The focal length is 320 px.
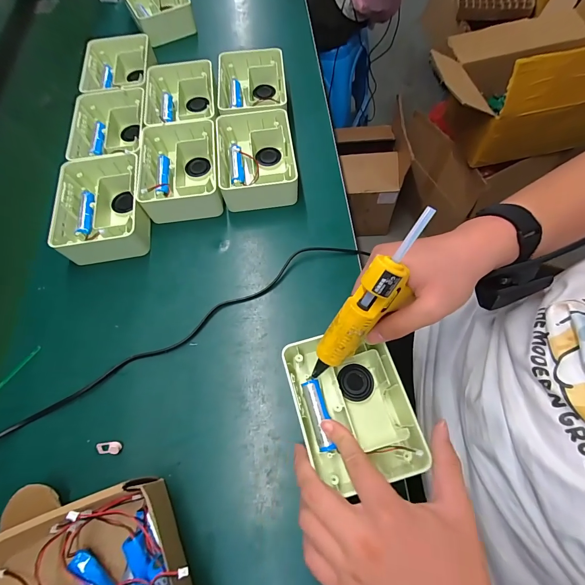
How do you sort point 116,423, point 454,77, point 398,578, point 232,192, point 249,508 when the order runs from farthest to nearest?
point 454,77, point 232,192, point 116,423, point 249,508, point 398,578

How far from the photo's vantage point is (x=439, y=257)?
0.939 ft

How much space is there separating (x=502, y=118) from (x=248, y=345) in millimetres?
817

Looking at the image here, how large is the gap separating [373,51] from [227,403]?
1.295m

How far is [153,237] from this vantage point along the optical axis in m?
0.445

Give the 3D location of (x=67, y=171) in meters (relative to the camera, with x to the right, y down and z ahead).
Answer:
(-0.311, -0.166, 0.440)

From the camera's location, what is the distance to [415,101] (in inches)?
53.54

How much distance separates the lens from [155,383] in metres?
0.360

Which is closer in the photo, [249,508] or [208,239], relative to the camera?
[249,508]

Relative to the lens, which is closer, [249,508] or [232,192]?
[249,508]

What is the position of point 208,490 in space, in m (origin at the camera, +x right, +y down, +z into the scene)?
(-0.083, 0.196, 0.315)

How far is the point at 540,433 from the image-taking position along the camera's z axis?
0.284 meters

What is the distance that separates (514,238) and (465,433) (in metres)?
0.213

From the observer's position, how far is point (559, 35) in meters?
0.839

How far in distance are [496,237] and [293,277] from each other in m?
0.223

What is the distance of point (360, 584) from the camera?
0.746 feet

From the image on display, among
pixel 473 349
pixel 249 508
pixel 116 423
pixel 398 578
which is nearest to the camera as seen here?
pixel 398 578

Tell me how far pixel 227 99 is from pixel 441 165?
775 mm

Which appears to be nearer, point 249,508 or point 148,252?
point 249,508

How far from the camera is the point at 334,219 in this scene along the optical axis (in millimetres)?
444

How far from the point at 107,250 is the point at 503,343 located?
0.482 meters

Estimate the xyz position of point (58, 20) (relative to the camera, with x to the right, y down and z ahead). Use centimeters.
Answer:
(-56.4, -65.6, 76.9)

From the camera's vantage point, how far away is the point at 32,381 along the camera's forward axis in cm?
36.4
